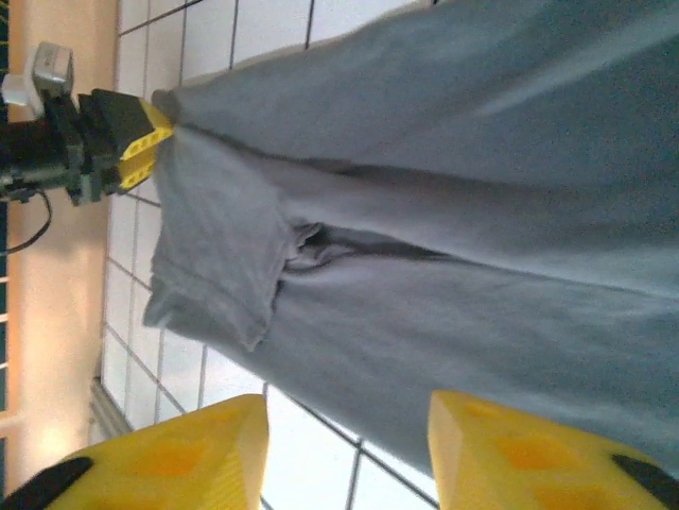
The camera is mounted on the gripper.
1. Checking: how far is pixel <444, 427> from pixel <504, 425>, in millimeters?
12
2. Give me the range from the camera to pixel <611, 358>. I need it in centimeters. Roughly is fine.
15
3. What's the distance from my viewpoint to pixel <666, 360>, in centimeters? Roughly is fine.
14
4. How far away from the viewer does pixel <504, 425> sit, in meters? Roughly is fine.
0.07
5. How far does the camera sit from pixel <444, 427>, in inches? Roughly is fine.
3
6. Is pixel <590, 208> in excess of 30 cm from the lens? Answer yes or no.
No
